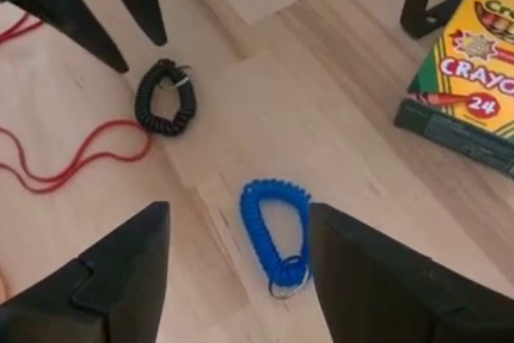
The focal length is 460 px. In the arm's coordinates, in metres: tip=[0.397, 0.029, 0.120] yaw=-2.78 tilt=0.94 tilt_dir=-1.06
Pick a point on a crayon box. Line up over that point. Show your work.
Crayon box: pixel (503, 61)
Going straight down, the gripper lands at: (278, 324)
Error right in the image ≈ 0.130 m
Error up in the image ≈ 0.123 m
Image right, in the arm's axes = (cos(yaw), sin(yaw)) = (cos(-2.78), sin(-2.78)) = (-0.935, -0.354)
Image up, in the arm's axes = (-sin(yaw), cos(yaw)) = (0.354, -0.935)
Move = error right * image right + error up * image up = 0.130 * (-0.935, -0.354) + 0.123 * (0.354, -0.935) = (-0.078, -0.161) m
Goal = tip + move = (0.397, 0.029) + (-0.078, -0.161) = (0.319, -0.132) m
Distance to move = sqrt((-0.078)^2 + (-0.161)^2) = 0.179 m
Lined up before moving (within 0.02 m)? 0.179 >= 0.02, so no
